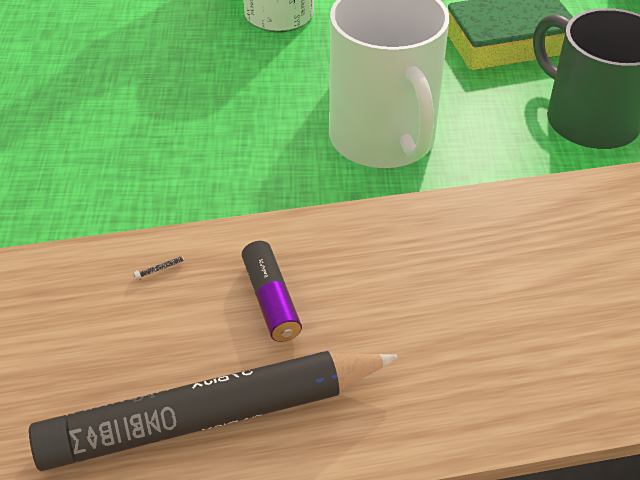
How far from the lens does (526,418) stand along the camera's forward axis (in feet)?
1.225

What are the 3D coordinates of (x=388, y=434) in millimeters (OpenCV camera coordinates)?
(28, 78, 368)

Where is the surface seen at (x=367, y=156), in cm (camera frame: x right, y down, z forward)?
(3.7, -6.5, 71.6)

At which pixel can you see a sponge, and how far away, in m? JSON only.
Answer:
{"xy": [502, 30], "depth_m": 0.800}

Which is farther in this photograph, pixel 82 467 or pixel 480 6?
pixel 480 6

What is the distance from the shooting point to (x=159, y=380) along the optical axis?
0.386 meters

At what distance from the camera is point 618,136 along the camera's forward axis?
2.395ft

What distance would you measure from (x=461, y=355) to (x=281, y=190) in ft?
1.096

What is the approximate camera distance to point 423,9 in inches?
27.61

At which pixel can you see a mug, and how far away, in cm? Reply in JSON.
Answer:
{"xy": [590, 83], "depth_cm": 70.0}

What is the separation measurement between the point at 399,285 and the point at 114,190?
348 mm

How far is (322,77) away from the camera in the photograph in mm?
804

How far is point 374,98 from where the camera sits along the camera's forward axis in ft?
2.212

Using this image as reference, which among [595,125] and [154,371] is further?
[595,125]

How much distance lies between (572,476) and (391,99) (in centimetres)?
32.3

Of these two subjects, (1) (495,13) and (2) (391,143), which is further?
(1) (495,13)

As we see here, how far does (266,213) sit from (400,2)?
318 millimetres

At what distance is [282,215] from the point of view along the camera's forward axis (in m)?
0.454

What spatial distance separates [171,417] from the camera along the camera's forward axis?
13.95 inches
